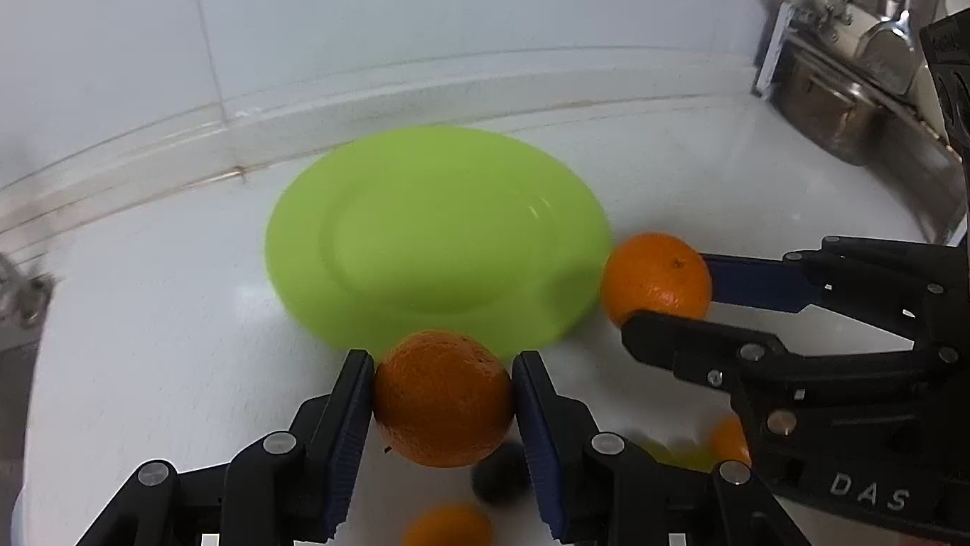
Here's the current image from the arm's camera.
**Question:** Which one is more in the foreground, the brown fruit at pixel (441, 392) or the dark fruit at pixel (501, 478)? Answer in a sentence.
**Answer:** Comparing the brown fruit at pixel (441, 392) and the dark fruit at pixel (501, 478), the smaller distance from the camera belongs to the brown fruit.

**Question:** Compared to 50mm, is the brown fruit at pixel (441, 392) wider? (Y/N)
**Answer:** N.

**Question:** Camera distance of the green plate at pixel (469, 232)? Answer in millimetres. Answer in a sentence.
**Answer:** The distance between the camera and the green plate at pixel (469, 232) comes out to 282mm.

